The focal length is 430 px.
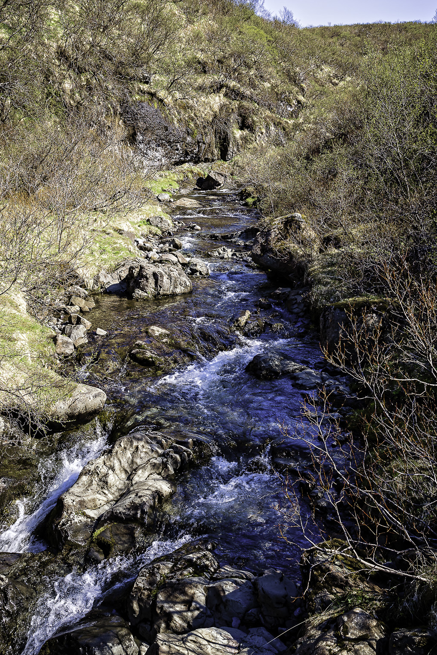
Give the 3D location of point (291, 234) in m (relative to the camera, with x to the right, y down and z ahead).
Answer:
(2.83, -3.64, 16.64)

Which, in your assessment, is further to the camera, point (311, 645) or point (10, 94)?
point (10, 94)

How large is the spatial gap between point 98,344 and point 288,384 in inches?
197

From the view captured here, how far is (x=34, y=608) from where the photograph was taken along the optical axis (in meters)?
5.89

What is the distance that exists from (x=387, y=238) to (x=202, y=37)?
128ft

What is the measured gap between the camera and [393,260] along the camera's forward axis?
1076cm

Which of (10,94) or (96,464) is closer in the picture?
(96,464)

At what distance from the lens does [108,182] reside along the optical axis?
1804 centimetres

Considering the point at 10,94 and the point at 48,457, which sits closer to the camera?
the point at 48,457

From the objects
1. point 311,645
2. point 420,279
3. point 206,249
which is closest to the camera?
point 311,645

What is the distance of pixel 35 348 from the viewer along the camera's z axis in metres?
9.97

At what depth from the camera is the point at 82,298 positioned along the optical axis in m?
13.2

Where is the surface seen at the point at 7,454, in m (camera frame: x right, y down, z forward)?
(-3.79, 2.26, 7.89)

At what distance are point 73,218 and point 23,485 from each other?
9655 mm

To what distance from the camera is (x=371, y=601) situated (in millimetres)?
4373

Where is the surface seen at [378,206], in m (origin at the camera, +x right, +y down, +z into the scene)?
(5.03, -3.84, 13.55)

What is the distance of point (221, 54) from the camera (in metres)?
40.4

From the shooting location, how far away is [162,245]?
60.3 ft

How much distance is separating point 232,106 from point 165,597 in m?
40.2

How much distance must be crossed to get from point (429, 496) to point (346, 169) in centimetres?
1423

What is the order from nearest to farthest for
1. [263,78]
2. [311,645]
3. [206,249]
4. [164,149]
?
[311,645], [206,249], [164,149], [263,78]

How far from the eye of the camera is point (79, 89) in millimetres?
25344

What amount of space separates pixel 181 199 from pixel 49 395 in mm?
20530
